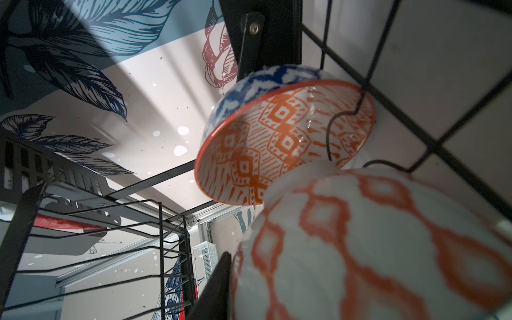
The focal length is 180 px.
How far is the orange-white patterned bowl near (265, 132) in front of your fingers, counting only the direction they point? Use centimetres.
8.7 centimetres
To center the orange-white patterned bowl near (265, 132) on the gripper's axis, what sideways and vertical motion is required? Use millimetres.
11 millimetres right; 35 millimetres up
